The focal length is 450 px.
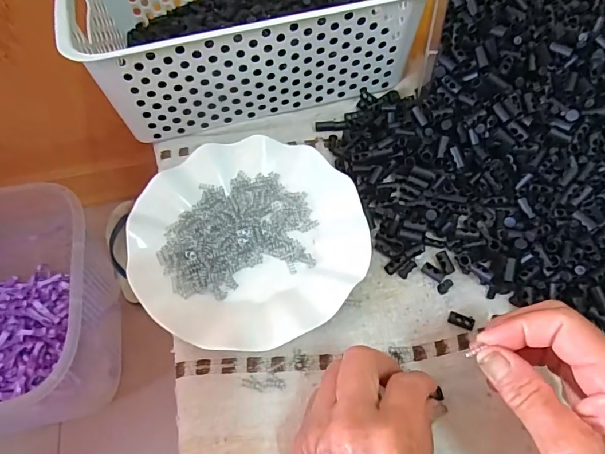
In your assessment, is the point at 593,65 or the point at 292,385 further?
the point at 593,65

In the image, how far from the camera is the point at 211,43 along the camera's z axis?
1.130 ft

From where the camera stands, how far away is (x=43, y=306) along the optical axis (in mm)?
825

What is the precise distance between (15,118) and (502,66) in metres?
0.75

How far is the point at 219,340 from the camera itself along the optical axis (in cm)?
31.2

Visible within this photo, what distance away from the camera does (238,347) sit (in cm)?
30.9

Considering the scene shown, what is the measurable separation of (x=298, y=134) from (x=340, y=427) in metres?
0.27

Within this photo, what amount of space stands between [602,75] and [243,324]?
0.34 metres

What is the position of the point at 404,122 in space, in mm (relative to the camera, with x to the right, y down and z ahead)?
(87, -89, 382)

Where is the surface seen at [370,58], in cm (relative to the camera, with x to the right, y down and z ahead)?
(6.1, -15.2, 40.1)

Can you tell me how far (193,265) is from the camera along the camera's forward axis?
0.35m

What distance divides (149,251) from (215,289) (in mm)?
60

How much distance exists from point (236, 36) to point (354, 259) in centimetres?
19.5

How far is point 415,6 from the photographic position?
14.32 inches

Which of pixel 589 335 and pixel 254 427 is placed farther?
pixel 254 427

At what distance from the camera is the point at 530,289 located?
0.33 meters

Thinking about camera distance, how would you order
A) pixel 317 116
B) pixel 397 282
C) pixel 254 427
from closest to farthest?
pixel 254 427, pixel 397 282, pixel 317 116

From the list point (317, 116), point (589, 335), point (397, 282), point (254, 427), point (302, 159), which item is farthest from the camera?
point (317, 116)

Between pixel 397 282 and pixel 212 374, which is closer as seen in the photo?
pixel 212 374

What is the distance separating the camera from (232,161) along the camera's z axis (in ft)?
1.30

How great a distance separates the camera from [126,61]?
13.26 inches

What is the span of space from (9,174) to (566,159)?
2.839ft

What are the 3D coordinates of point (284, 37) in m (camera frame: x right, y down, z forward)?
(-0.014, -0.151, 0.356)
